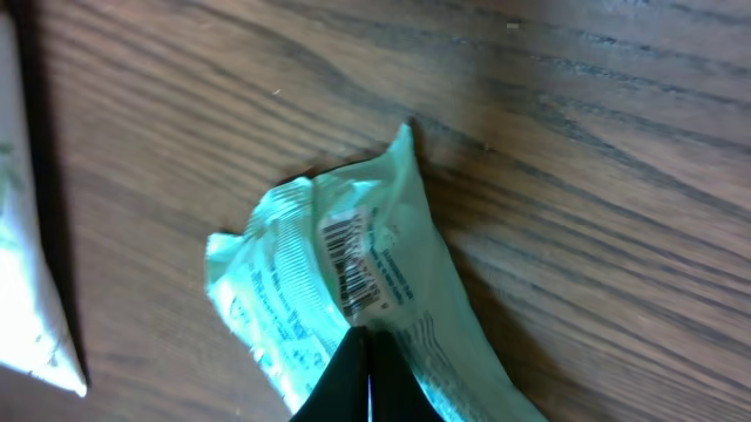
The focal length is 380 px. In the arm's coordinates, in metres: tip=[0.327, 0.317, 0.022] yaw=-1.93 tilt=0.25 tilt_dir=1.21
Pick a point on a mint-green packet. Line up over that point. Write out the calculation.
Mint-green packet: at (337, 263)
Where the gripper would land: (394, 284)
Error right in the picture: about -0.009 m
Error up in the picture: about 0.021 m
Picture right, in the arm's axes = (cos(yaw), sin(yaw)) = (cos(-1.93), sin(-1.93)) = (-0.352, -0.936)
Picture up, in the arm's axes = (-sin(yaw), cos(yaw)) = (0.936, -0.352)
Move = error right * picture right + error up * picture up = -0.009 * (-0.352, -0.936) + 0.021 * (0.936, -0.352) = (0.023, 0.001) m
Target = tip + move = (0.327, 0.317) + (0.023, 0.001) = (0.350, 0.318) m
Distance to move = sqrt(0.023^2 + 0.001^2) = 0.023 m
Lined up to begin with (within 0.02 m)? 0.023 >= 0.02, so no
